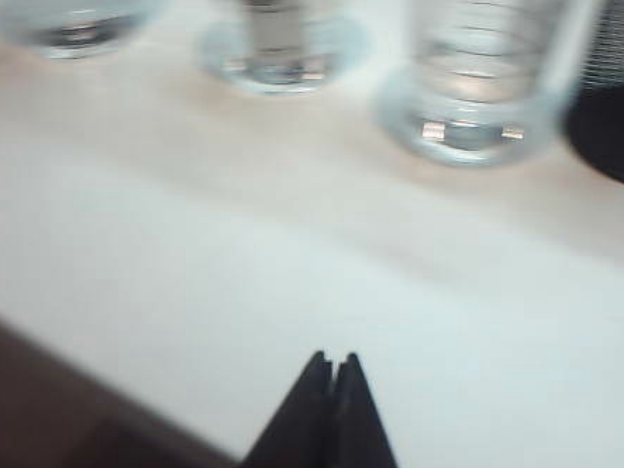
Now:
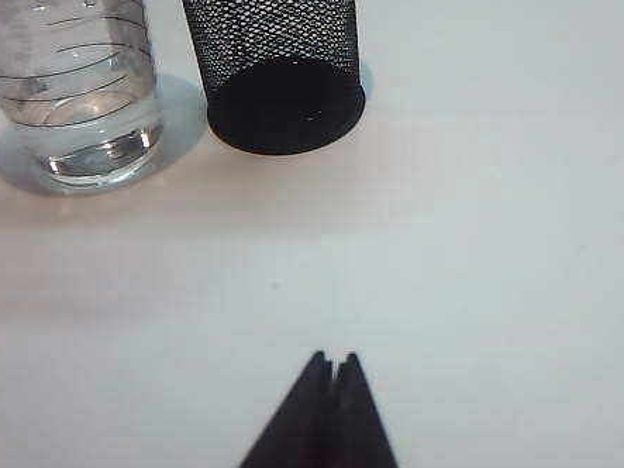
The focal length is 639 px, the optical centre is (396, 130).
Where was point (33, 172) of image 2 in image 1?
[401, 128]
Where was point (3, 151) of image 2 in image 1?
[378, 102]
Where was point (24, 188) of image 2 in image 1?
[395, 141]
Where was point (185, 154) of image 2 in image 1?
[537, 154]
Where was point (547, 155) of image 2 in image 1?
out of view
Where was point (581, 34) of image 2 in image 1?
out of view
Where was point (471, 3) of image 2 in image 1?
out of view
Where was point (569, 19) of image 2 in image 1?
out of view
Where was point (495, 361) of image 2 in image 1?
out of view
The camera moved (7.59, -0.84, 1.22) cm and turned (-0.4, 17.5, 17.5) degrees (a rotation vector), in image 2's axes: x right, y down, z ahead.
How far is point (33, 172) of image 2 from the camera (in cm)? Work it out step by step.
In image 1: (401, 128)
Lens distortion: small
Without the rotation = (401, 128) rotated by (0.4, -17.5, -17.5) degrees = (202, 153)
Disparity in x = 202 - 33 = 169 px
Pixels from centre = 202 - 396 = -194 px
Depth = (focal length * move right - pixels from centre * move ahead) / disparity = (639 * 7.59 - (-194) * 1.22) / 169 = (4850.01 - (-236.68)) / 169 = 5086.69 / 169 = 30.1 cm
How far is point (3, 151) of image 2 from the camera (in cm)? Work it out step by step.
In image 1: (378, 102)
Lens distortion: small
Without the rotation = (378, 102) rotated by (0.4, -17.5, -17.5) degrees = (169, 134)
Disparity in x = 169 - 3 = 166 px
Pixels from centre = 169 - 396 = -227 px
Depth = (focal length * move right - pixels from centre * move ahead) / disparity = (639 * 7.59 - (-227) * 1.22) / 166 = (4850.01 - (-276.94)) / 166 = 5126.95 / 166 = 30.9 cm
